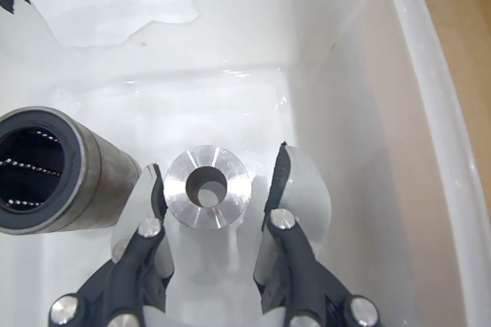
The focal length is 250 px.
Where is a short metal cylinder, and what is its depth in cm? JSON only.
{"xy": [39, 172], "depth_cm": 12.0}
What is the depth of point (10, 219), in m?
0.09
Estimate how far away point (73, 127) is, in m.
0.10
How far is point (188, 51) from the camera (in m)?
0.15
